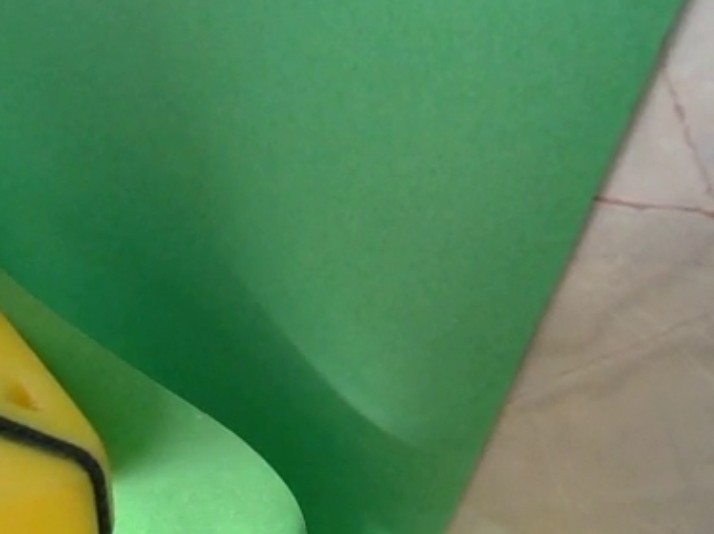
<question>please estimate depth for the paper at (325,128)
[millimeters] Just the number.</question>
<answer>89</answer>
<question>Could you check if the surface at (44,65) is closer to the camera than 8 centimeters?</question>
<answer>No</answer>
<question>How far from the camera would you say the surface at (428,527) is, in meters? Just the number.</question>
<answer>0.099</answer>
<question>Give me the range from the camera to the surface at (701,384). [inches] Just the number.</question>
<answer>2.9</answer>
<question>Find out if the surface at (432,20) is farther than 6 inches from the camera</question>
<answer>No</answer>
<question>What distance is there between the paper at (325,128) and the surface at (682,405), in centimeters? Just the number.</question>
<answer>4.8</answer>
